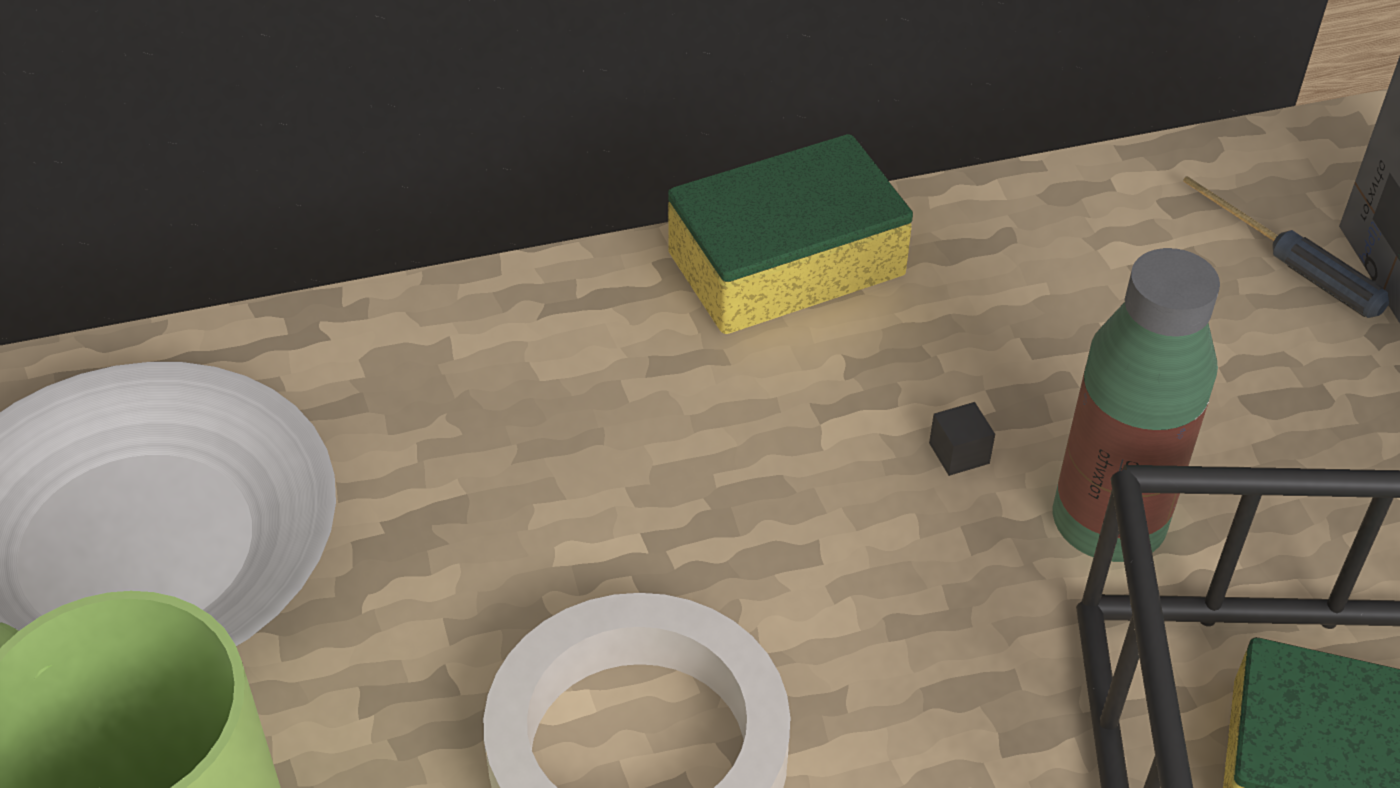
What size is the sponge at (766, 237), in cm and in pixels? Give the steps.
Actual span ~ 9.9 cm
Edge pixels: (679, 267), (898, 194)
Apparent span = sqrt((898 - 679)**2 + (267 - 194)**2) = 231 px
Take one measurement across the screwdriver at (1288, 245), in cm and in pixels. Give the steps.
Actual span ~ 10.9 cm
Edge pixels: (1186, 177), (1384, 309)
Apparent span = sqrt((1384 - 1186)**2 + (309 - 177)**2) = 238 px
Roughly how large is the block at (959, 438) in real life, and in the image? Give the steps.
Actual span ~ 2.5 cm
Edge pixels: (932, 447), (992, 429)
Apparent span = sqrt((992 - 932)**2 + (447 - 429)**2) = 63 px
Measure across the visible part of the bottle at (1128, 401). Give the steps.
Actual span ~ 4.4 cm
Edge pixels: (1080, 389), (1202, 419)
Apparent span = sqrt((1202 - 1080)**2 + (419 - 389)**2) = 126 px
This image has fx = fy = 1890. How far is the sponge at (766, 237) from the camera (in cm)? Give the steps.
Depth = focal length * actual span / apparent span = 1890 * 9.9 / 231 = 81.0 cm
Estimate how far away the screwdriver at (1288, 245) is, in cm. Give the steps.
Depth = focal length * actual span / apparent span = 1890 * 10.9 / 238 = 86.6 cm
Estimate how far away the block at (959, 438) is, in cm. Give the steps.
Depth = focal length * actual span / apparent span = 1890 * 2.5 / 63 = 75.0 cm
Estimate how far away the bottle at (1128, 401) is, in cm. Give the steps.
Depth = focal length * actual span / apparent span = 1890 * 4.4 / 126 = 66.0 cm
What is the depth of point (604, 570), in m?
0.72
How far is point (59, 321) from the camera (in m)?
0.98
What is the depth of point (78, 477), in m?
0.75
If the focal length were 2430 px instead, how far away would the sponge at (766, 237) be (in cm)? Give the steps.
Depth = focal length * actual span / apparent span = 2430 * 9.9 / 231 = 104.1 cm
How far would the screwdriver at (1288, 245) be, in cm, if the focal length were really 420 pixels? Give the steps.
Depth = focal length * actual span / apparent span = 420 * 10.9 / 238 = 19.2 cm
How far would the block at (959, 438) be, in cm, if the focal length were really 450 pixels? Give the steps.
Depth = focal length * actual span / apparent span = 450 * 2.5 / 63 = 17.9 cm
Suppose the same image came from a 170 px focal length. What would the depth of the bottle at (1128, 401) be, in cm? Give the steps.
Depth = focal length * actual span / apparent span = 170 * 4.4 / 126 = 5.9 cm
